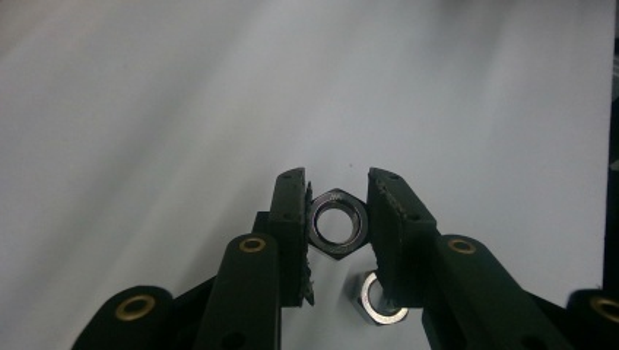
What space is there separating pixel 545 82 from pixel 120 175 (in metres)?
0.243

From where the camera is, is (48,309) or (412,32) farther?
(412,32)

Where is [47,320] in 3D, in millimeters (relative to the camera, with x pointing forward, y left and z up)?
(120, 100, -55)

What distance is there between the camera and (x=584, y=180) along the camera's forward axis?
17.2 cm

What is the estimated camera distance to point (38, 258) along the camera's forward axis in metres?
0.127

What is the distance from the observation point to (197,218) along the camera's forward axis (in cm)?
14.0

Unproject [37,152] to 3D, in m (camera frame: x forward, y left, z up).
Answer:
(0.141, 0.123, 0.010)

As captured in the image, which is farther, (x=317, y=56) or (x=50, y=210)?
(x=317, y=56)

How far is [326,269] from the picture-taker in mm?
139

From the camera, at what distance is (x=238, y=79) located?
168mm

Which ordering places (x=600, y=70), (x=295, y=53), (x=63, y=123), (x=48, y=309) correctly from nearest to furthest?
(x=48, y=309)
(x=63, y=123)
(x=295, y=53)
(x=600, y=70)

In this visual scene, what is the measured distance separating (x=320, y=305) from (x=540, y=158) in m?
0.144

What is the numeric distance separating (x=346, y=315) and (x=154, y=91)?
0.463ft

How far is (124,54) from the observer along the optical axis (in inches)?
6.49

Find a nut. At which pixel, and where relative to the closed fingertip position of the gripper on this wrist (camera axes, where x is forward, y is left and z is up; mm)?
[336, 222], offset (28, -2, -14)

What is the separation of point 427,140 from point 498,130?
0.146ft

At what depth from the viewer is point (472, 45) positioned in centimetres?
19.7

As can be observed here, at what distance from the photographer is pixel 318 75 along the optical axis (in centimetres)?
17.5
